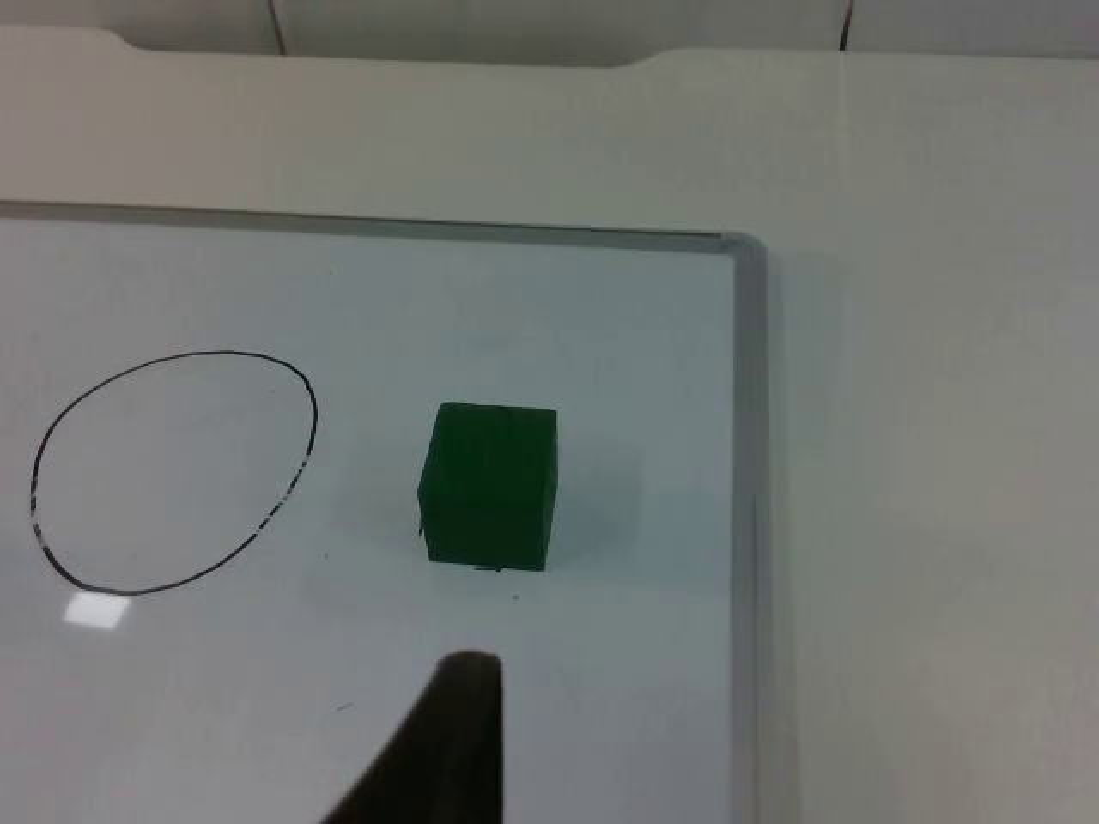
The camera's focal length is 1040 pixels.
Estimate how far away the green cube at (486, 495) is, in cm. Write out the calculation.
Actual size ≈ 6.8 cm
Opposite edges: (482, 569), (493, 405)
Size in pixels = sqrt((493 - 482)^2 + (569 - 405)^2) = 164 px
Distance = focal length * actual size / size in pixels = 1040 * 6.8 / 164 = 43.1 cm
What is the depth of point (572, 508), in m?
0.450
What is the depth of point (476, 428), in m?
0.413
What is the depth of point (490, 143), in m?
0.644
